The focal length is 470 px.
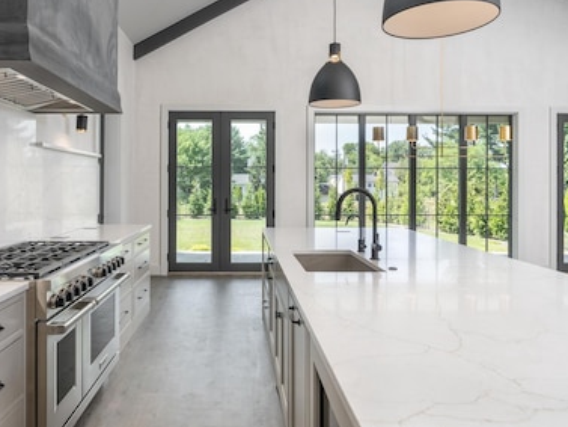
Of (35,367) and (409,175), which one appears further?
(409,175)

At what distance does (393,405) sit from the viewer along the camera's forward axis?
910 mm

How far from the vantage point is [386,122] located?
6.63 m

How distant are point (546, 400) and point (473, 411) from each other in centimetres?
16

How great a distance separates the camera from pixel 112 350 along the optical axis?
298cm

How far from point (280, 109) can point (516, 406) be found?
5.70 metres

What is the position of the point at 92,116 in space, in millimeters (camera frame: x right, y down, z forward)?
(-2007, -1010, 4672)

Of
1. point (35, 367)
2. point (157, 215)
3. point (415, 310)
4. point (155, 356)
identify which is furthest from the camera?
point (157, 215)

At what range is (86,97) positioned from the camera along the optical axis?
2503 millimetres

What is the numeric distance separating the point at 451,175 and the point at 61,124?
5.21 meters

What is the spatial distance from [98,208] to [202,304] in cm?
158

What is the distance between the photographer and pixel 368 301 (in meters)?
1.66

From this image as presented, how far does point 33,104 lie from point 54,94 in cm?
52

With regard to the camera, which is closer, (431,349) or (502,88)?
(431,349)

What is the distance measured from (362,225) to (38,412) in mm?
2224

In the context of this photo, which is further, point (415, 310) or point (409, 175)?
point (409, 175)

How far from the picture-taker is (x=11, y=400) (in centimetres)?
184

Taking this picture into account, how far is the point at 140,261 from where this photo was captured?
4.20m

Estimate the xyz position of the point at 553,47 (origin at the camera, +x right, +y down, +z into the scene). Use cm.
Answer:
(370, -231, 670)

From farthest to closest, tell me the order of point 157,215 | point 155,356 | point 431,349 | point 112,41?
1. point 157,215
2. point 155,356
3. point 112,41
4. point 431,349

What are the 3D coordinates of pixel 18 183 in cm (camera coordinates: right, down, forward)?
(-181, -21, 303)

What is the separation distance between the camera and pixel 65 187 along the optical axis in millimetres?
3962

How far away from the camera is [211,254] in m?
6.45
